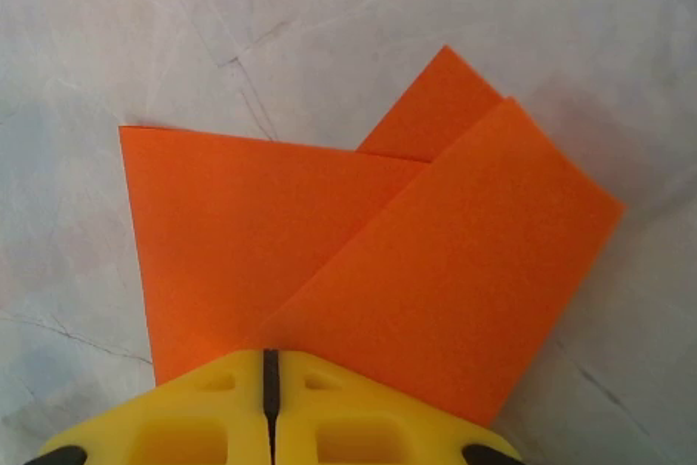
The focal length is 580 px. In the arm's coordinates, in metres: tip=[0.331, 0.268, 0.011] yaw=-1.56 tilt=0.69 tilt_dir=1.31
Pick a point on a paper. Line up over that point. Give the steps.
Paper: at (404, 268)
Going straight down, the gripper lands at: (282, 375)
Error right in the image ≈ 0.022 m
Error up in the image ≈ 0.027 m
Image right, in the arm's axes = (cos(yaw), sin(yaw)) = (cos(-1.56), sin(-1.56)) = (0.011, -1.000)
Image up, in the arm's axes = (-sin(yaw), cos(yaw)) = (1.000, 0.011)
Move = error right * image right + error up * image up = 0.022 * (0.011, -1.000) + 0.027 * (1.000, 0.011) = (0.027, -0.022) m
Goal = tip + move = (0.331, 0.268) + (0.027, -0.022) = (0.358, 0.246) m
Length of the move = sqrt(0.027^2 + (-0.022)^2) = 0.035 m
Already lined up (within 0.02 m)? 0.035 >= 0.02, so no
